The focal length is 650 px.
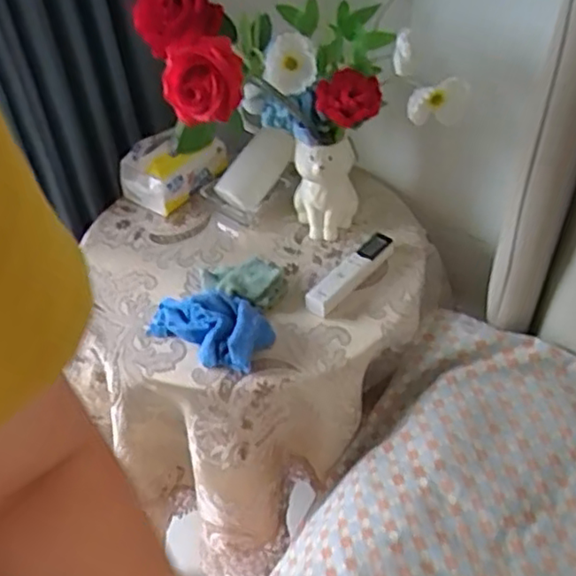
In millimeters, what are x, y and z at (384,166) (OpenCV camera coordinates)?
(138, -173, 924)

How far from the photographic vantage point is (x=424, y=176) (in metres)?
0.887

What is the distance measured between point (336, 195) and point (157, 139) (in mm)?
276

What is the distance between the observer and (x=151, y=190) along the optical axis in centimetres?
91.6

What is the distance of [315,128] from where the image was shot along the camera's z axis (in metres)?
0.795

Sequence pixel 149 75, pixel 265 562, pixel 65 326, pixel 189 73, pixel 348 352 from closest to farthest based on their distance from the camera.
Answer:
pixel 65 326, pixel 189 73, pixel 348 352, pixel 265 562, pixel 149 75

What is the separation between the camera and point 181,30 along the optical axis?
488 millimetres

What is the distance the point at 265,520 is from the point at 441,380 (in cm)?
28.2

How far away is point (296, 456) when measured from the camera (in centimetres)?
91.4

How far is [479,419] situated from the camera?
73.5 cm

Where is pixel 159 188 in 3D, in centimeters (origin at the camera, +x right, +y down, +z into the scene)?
(-17.8, -13.8, 90.7)

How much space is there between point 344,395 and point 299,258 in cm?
20.9

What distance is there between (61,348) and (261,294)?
0.561 m

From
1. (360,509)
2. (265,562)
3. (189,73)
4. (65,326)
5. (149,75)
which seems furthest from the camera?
(149,75)

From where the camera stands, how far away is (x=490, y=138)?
0.766 meters

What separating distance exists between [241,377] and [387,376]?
0.204 metres

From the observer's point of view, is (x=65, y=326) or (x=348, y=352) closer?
(x=65, y=326)

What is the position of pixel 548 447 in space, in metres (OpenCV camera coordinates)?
(0.284, 0.174, 0.709)

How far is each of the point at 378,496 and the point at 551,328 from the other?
311mm

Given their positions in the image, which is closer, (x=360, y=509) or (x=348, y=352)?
(x=360, y=509)

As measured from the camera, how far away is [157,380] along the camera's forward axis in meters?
0.748

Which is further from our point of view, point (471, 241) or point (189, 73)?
point (471, 241)

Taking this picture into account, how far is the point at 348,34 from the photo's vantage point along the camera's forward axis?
75.9 centimetres
